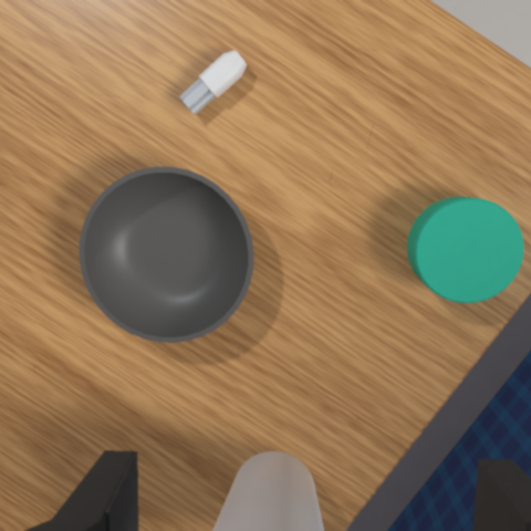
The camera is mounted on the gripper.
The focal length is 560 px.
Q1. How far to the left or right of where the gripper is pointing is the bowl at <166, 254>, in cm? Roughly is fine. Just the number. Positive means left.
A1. 7

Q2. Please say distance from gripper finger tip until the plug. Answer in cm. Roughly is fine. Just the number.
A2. 23

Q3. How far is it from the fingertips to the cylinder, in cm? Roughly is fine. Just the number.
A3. 20

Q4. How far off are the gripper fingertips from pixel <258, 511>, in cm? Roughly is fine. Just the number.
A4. 16

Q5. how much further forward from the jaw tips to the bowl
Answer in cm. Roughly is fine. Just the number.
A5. 21

